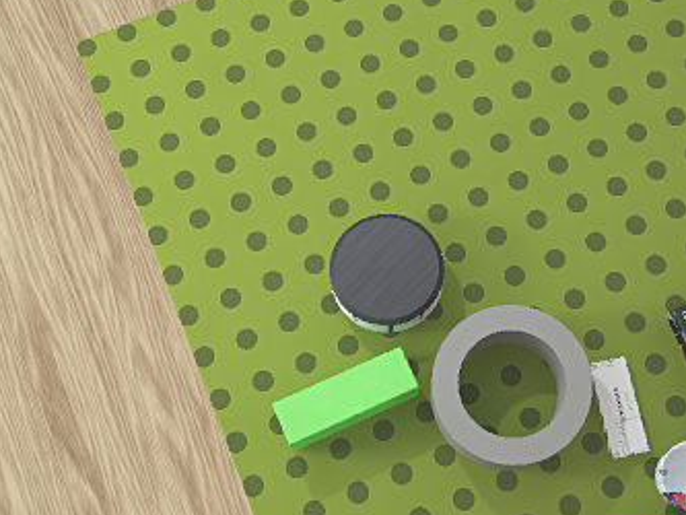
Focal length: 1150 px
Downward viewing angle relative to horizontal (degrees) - 75°
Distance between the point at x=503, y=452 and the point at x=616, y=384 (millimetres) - 110 mm
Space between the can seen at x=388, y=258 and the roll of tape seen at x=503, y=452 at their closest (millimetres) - 26 mm
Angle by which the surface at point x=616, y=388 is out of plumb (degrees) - 90°
